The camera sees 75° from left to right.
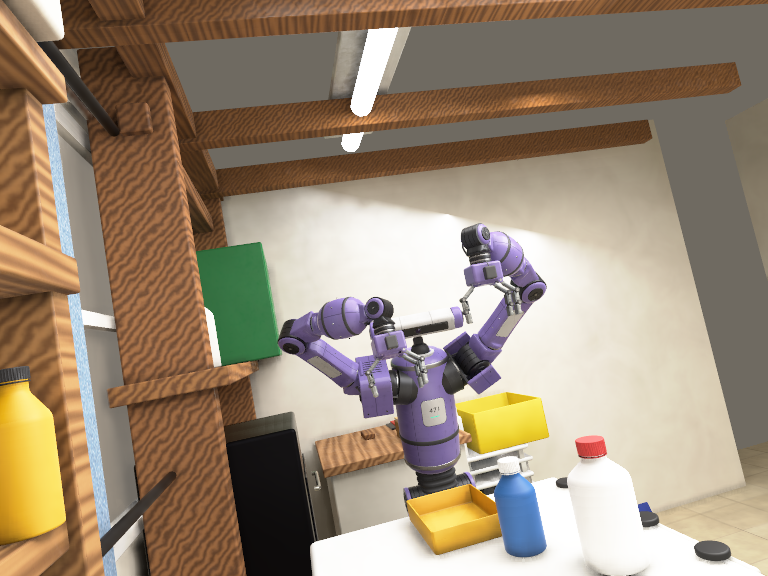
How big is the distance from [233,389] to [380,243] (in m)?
1.264

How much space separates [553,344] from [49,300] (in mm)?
3107

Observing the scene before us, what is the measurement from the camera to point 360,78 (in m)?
2.070

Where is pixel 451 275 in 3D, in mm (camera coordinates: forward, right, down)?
(3304, 444, -82)

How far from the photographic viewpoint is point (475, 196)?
340.9 cm

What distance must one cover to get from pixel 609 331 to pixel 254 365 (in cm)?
237.9

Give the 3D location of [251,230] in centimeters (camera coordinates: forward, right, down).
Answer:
(310.4, -81.9, -35.5)

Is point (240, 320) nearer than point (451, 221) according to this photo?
Yes

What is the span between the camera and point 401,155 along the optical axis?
3.108m

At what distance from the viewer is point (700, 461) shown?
3.460m

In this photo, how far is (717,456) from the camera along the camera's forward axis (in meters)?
3.489

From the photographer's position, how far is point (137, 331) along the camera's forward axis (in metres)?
1.580

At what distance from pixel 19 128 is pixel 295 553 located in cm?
144.3

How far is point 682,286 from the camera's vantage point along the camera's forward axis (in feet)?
11.856

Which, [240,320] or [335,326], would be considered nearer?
[335,326]

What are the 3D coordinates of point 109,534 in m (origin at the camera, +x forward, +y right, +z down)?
(1.003, -0.549, 0.493)

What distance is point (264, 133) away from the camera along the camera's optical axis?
7.391ft

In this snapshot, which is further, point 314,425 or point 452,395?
point 314,425

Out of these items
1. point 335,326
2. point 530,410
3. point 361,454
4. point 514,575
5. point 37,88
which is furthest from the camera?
point 530,410

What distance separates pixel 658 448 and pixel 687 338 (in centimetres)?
80.2

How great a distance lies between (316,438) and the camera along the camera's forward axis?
9.890 feet

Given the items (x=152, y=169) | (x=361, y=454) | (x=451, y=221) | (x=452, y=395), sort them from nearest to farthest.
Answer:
(x=152, y=169) < (x=452, y=395) < (x=361, y=454) < (x=451, y=221)

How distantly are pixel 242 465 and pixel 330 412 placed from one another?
1412 millimetres
